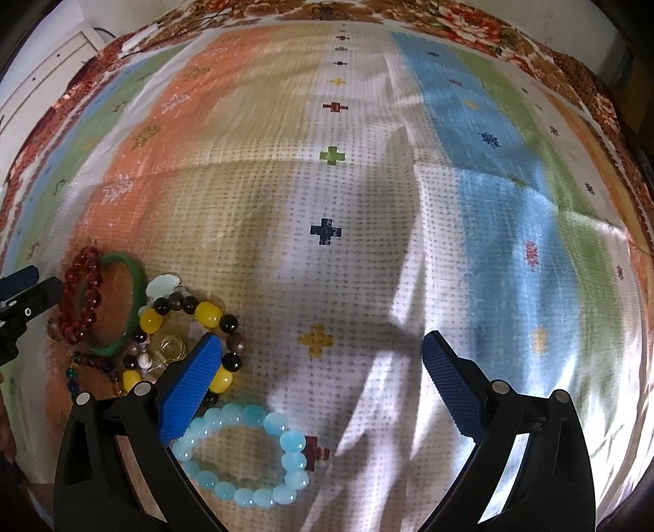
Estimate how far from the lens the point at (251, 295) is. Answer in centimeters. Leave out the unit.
12

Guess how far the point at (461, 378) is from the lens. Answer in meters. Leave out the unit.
0.07

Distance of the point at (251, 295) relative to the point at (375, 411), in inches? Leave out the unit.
3

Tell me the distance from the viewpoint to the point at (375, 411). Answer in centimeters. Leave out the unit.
10

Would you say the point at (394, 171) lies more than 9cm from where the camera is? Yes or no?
Yes.

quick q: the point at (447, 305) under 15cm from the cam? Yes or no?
Yes.

